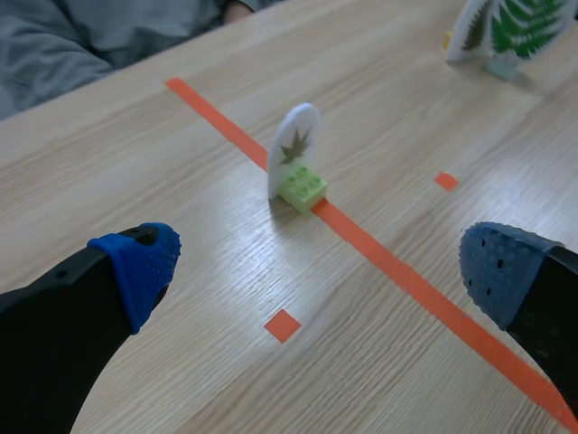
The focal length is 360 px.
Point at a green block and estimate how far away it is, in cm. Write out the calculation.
Pixel: (303, 189)
Opposite edges: (289, 177), (318, 202)
Size in the image = sqrt((318 - 289)^2 + (202 - 177)^2) = 38 px
True size ≈ 3.3 cm
Depth = focal length * true size / size in the image = 360 * 3.3 / 38 = 31.3 cm
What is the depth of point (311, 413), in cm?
22.7
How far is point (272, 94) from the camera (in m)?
0.40
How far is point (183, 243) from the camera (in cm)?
29.6
